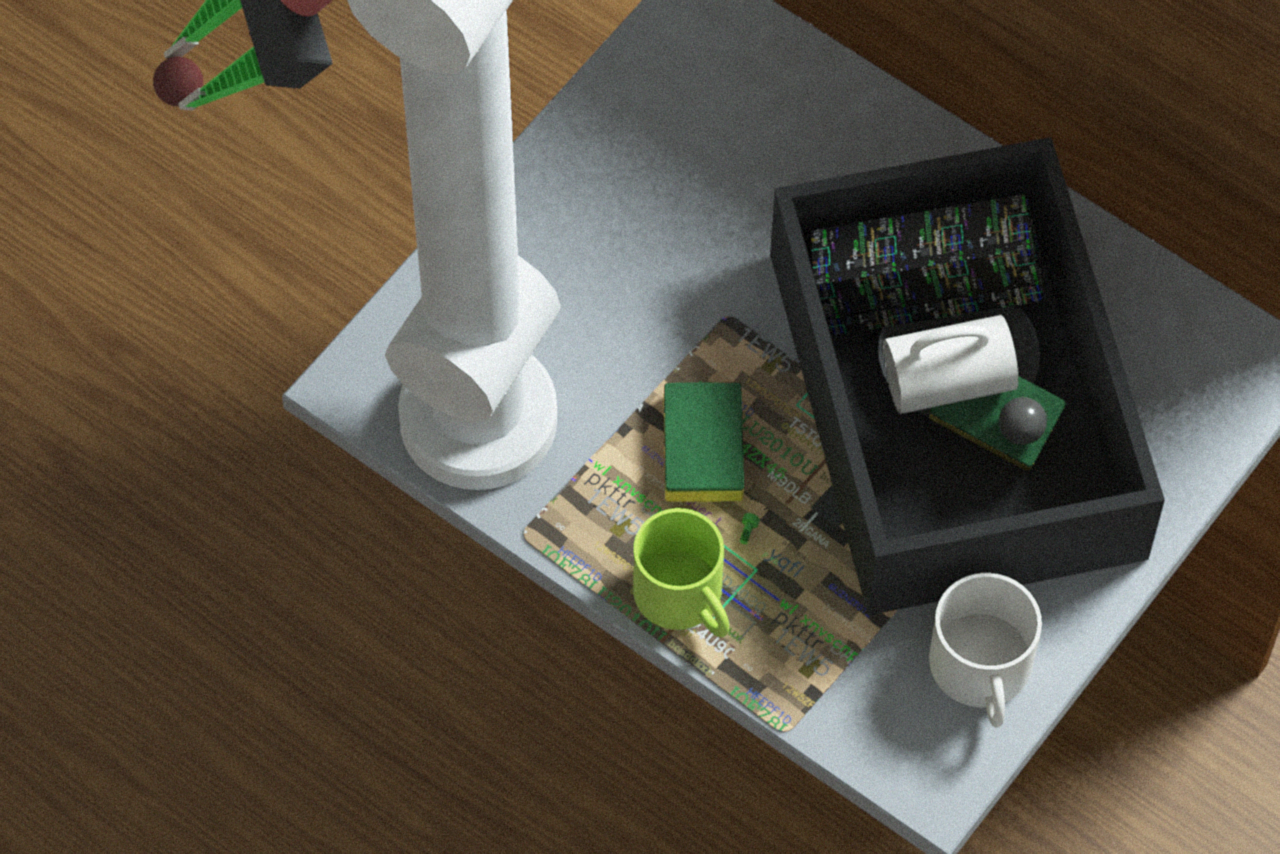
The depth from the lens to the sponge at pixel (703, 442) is three hundred sixty-six centimetres.
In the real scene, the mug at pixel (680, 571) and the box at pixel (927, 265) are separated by thirty-five centimetres, point to point.
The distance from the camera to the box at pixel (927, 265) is three hundred sixty-four centimetres.
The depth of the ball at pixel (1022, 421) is three hundred fifty-eight centimetres.
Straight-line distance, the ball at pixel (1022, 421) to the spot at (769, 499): twenty-five centimetres.
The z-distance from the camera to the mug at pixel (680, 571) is three hundred sixty-two centimetres.
